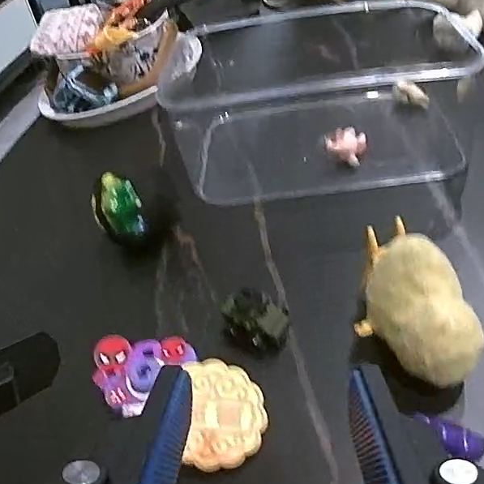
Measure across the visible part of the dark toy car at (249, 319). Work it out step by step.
Real span ≈ 4.1 cm
Opposite edges: (221, 309), (288, 334)
Span in pixels = √((288 − 221)² + (334 − 309)²) = 72 px
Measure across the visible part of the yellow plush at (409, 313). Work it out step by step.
Real span ≈ 5.4 cm
Opposite edges: (380, 343), (454, 269)
Span in pixels = √((454 − 380)² + (343 − 269)²) = 105 px
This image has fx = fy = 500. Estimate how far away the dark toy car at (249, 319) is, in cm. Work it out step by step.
Depth = focal length × real span / span in pixels = 500 × 4.1 / 72 = 28.5 cm
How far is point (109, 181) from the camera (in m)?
0.330
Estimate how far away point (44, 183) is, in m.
0.460
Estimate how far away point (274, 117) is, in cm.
32.4
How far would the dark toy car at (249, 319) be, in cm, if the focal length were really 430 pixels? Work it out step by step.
Depth = focal length × real span / span in pixels = 430 × 4.1 / 72 = 24.5 cm
